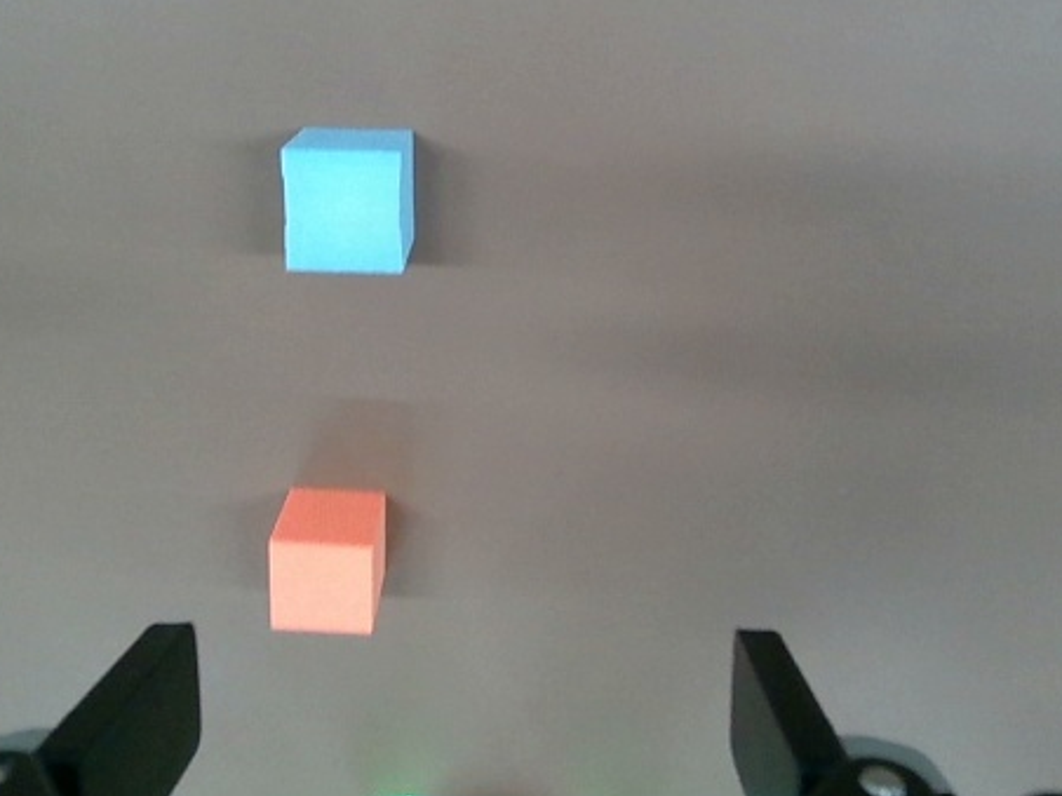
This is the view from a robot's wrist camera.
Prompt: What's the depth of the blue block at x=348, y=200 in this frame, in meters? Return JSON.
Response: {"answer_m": 0.447}

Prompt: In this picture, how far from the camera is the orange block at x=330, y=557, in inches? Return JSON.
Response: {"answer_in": 20.6}

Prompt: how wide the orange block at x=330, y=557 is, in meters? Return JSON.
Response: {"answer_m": 0.068}

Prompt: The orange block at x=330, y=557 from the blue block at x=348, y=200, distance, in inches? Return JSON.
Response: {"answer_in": 8.3}

